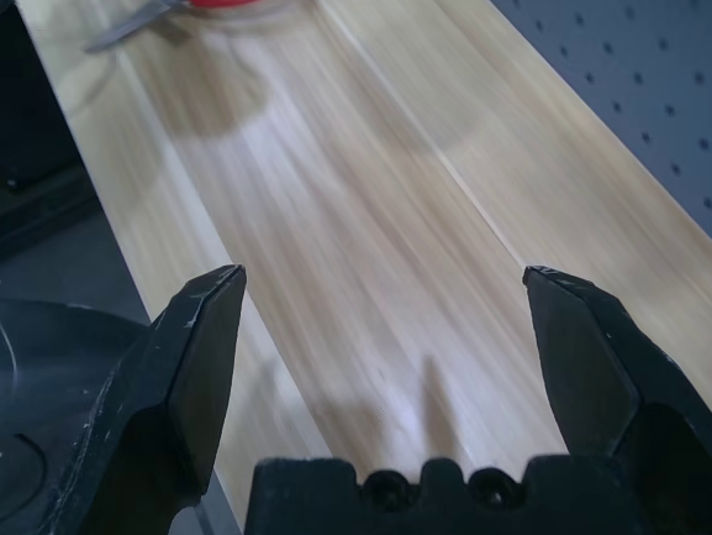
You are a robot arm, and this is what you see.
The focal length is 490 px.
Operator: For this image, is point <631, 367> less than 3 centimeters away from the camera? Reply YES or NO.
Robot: NO
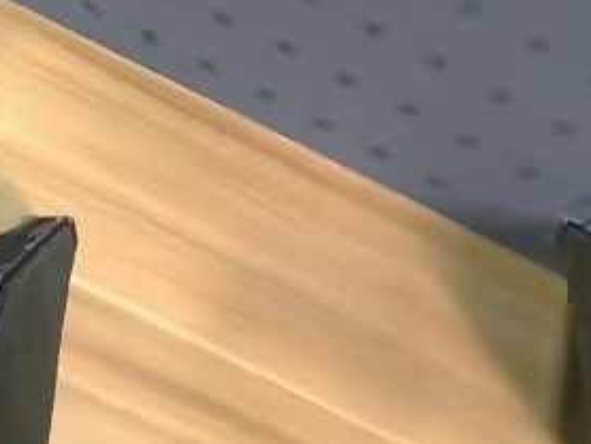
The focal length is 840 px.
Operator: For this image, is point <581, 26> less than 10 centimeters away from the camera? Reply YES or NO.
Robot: NO
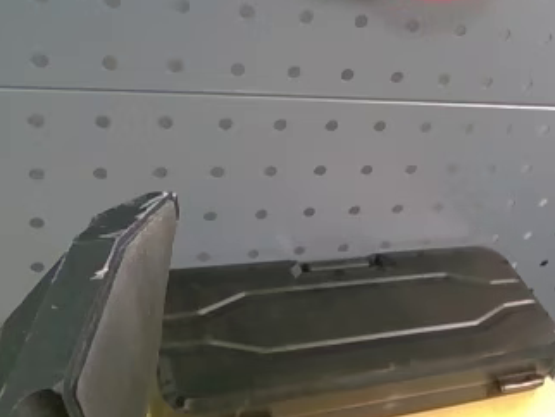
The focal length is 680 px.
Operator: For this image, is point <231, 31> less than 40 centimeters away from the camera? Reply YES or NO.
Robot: YES
